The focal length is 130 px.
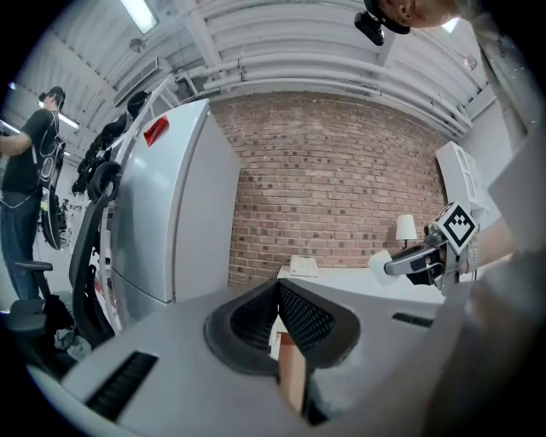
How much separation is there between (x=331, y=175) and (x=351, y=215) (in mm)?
337

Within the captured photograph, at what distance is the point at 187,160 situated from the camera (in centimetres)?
40.4

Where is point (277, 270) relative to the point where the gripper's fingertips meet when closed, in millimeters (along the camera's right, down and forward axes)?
(9, 322, 754)

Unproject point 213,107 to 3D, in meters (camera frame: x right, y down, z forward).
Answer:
(-0.744, -1.317, 1.194)

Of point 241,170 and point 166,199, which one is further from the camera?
point 241,170

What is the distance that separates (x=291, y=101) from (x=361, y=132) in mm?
771

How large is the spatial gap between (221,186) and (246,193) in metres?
0.294

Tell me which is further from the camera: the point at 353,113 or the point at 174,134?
the point at 353,113

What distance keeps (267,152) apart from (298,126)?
38.8 cm

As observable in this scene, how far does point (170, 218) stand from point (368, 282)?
0.885 meters

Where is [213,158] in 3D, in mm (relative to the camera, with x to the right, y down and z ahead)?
(-309, -294, 579)

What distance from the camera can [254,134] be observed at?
3.446 ft

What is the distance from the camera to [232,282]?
881mm

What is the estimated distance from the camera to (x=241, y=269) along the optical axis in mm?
891

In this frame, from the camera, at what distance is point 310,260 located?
0.765 m

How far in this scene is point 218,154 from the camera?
62.2 centimetres

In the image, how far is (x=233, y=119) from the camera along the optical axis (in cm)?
111.5

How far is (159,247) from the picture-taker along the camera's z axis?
334 millimetres

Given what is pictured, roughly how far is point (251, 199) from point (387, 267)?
89.6cm

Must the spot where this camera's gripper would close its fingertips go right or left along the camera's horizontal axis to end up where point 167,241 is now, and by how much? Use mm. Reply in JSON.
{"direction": "left", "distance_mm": 359}

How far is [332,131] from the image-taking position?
3.208 feet

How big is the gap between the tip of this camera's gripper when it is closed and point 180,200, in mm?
471

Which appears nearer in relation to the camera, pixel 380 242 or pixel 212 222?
pixel 212 222

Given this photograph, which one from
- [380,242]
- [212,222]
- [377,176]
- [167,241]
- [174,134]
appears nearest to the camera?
[167,241]

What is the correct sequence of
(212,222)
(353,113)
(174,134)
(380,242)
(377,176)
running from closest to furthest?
1. (174,134)
2. (212,222)
3. (380,242)
4. (377,176)
5. (353,113)

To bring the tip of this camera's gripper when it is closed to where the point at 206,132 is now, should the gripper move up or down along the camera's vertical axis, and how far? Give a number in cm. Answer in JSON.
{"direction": "up", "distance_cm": 43.6}

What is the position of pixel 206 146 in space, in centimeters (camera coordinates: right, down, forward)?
(-31.4, -32.4, 50.8)
